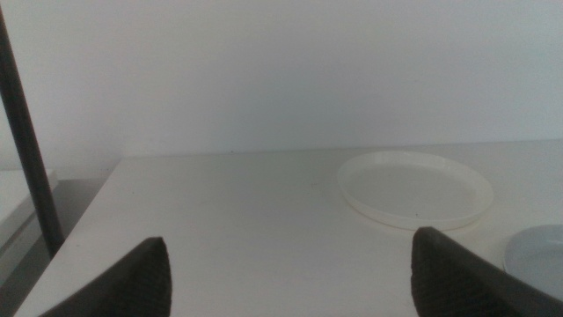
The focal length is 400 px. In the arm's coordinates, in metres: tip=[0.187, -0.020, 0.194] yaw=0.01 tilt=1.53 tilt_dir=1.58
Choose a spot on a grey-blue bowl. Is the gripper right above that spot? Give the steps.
Grey-blue bowl: pixel (541, 251)
Going straight down, the gripper lands: below the image
Gap right in the image: about 0.269 m
Gap up in the image: about 0.243 m
Image right, in the arm's axes = (cos(yaw), sin(yaw)) = (cos(0.01), sin(0.01)) = (1.000, 0.010)
Image up, in the arm's axes = (-sin(yaw), cos(yaw)) = (-0.010, 1.000)
Move = gap right * image right + gap up * image up = 0.269 * (1.000, 0.010) + 0.243 * (-0.010, 1.000) = (0.267, 0.246) m
New position = tip + move = (0.187, -0.020) + (0.267, 0.246) = (0.454, 0.226) m
Length of the move = sqrt(0.267^2 + 0.246^2) = 0.363 m
Lined up (within 0.02 m)? 0.363 >= 0.02, so no
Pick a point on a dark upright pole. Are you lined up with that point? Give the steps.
Dark upright pole: pixel (26, 132)
Going straight down, the gripper lands: below the image
Gap right in the image: about -0.253 m
Gap up in the image: about 0.278 m
Image right, in the arm's axes = (cos(yaw), sin(yaw)) = (cos(0.01), sin(0.01)) = (1.000, 0.010)
Image up, in the arm's axes = (-sin(yaw), cos(yaw)) = (-0.010, 1.000)
Move = gap right * image right + gap up * image up = -0.253 * (1.000, 0.010) + 0.278 * (-0.010, 1.000) = (-0.256, 0.275) m
New position = tip + move = (0.187, -0.020) + (-0.256, 0.275) = (-0.069, 0.255) m
Length of the move = sqrt((-0.256)^2 + 0.275^2) = 0.376 m
Lined up (within 0.02 m)? 0.376 >= 0.02, so no
